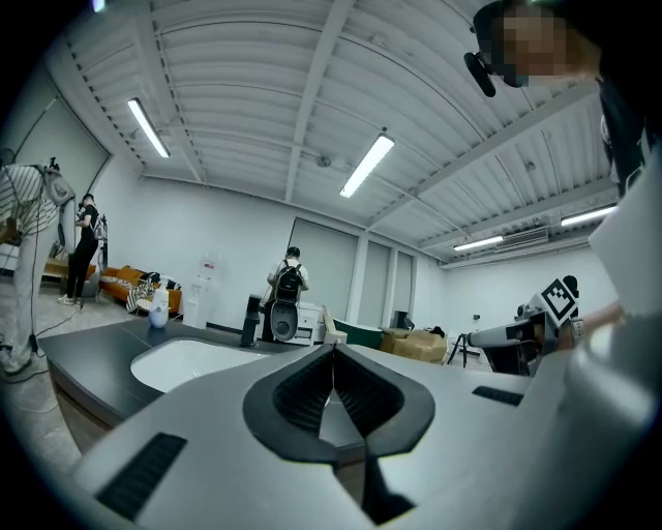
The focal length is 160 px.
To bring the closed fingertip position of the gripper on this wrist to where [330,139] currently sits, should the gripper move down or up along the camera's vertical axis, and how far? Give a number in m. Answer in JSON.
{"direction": "up", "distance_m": 1.762}

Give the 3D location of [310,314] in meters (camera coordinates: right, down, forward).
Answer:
(-0.323, 0.804, 2.576)

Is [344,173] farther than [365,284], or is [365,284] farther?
[365,284]

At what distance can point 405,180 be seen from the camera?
2191 millimetres

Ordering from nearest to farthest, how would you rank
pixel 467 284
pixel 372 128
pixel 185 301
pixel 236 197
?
pixel 372 128
pixel 185 301
pixel 236 197
pixel 467 284

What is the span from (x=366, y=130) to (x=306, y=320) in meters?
2.892

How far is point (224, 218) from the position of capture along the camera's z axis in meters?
2.757

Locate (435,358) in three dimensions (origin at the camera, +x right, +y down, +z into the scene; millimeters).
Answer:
(1772, 1537, 2099)

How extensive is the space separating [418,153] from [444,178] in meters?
0.506

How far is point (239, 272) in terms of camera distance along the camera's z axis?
9.019 feet

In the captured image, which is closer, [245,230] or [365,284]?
[245,230]

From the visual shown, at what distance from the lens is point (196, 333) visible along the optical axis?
461mm

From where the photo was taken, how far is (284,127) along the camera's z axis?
162.6 centimetres

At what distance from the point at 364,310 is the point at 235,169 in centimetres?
408.1

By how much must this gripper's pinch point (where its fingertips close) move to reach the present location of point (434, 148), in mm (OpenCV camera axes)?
(1348, -1584, 1398)

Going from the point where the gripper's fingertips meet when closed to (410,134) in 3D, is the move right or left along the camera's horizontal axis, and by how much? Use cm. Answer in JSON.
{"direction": "right", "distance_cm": 96.4}

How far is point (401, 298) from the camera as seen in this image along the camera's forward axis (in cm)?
392.0

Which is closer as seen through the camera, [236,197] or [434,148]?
[434,148]

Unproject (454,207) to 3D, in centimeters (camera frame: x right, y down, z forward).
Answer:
(235.4, -112.1, 239.3)

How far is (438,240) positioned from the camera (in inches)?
137.30

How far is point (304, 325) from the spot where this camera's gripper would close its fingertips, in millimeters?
2622

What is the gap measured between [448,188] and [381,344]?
3.125 meters

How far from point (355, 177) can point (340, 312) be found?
2.692 m

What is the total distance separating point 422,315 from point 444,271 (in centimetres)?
176.5

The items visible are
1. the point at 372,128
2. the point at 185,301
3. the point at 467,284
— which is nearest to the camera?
the point at 372,128

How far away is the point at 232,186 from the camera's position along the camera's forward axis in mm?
2721

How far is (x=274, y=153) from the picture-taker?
2.095m
